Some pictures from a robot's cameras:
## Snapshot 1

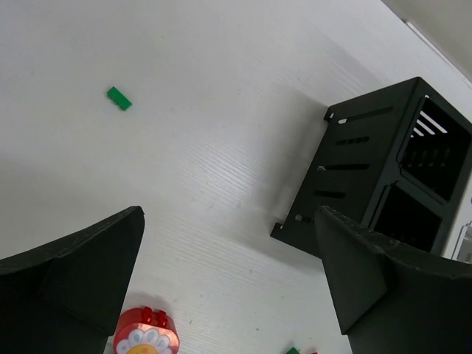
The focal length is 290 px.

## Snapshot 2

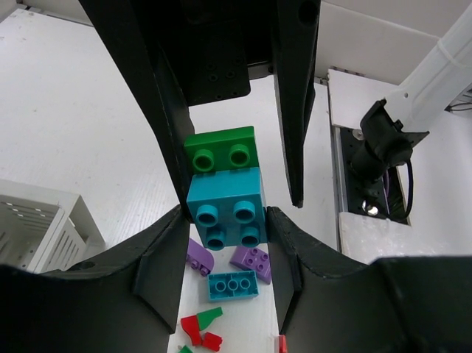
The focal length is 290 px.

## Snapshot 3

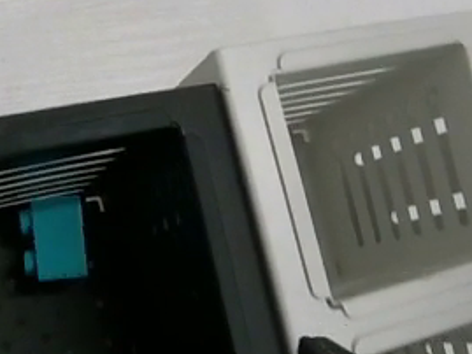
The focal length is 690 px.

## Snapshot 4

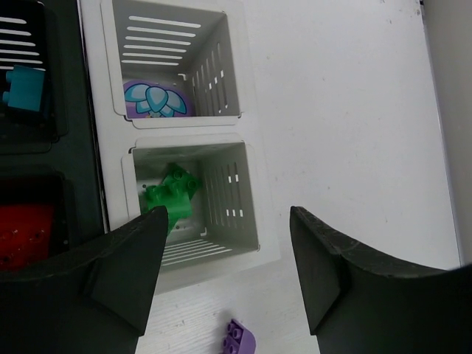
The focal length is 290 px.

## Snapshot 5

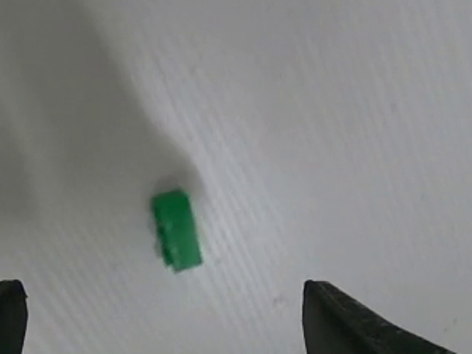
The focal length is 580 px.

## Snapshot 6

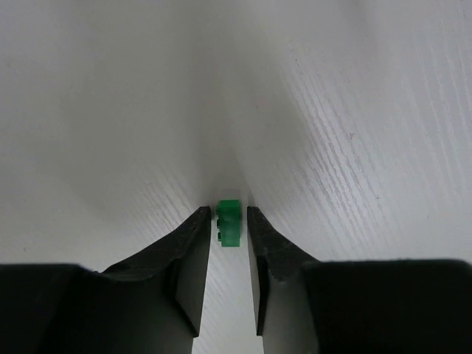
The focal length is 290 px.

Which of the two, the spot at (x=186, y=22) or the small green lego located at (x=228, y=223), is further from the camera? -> small green lego located at (x=228, y=223)
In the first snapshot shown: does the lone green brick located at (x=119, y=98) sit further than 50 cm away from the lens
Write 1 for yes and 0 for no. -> 0
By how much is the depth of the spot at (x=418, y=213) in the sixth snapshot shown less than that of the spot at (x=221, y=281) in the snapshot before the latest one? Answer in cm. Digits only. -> 4.5
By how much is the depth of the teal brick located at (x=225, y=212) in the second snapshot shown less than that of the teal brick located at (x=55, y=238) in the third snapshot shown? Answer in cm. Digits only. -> 13.3
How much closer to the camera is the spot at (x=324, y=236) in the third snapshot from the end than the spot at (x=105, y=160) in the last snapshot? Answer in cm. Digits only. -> 4.1
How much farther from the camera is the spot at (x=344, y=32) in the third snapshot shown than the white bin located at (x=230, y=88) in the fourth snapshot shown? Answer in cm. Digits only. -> 3.2
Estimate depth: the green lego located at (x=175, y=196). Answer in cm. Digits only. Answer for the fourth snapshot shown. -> 25.3
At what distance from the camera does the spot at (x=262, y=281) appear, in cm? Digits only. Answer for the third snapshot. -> 20.8
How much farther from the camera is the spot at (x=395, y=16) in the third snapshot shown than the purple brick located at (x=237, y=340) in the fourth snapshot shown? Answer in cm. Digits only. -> 12.0
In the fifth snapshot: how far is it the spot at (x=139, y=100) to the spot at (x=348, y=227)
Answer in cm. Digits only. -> 8.8
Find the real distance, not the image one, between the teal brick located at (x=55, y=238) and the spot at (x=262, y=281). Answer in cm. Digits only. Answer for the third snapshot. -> 9.1
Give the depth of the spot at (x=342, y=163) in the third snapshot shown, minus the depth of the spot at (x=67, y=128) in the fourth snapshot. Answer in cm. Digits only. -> 17.6
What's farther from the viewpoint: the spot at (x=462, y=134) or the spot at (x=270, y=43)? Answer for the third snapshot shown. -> spot at (x=462, y=134)
